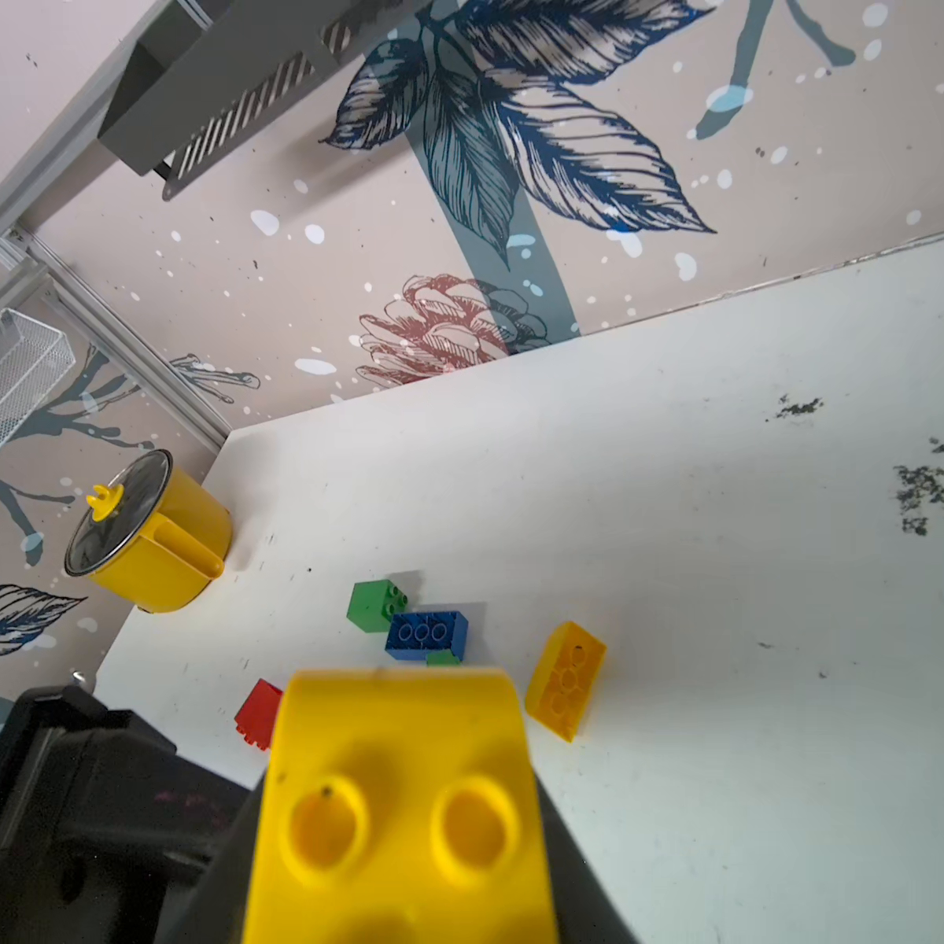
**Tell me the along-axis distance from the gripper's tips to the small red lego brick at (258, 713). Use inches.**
10.1 in

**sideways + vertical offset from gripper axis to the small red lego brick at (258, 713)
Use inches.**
4.9 in left, then 11.6 in down

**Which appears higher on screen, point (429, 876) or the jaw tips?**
the jaw tips

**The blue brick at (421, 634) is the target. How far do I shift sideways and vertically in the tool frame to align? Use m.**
0.015 m right, then 0.218 m down

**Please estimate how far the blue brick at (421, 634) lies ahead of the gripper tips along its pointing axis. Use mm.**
266 mm

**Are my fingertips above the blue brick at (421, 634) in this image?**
no

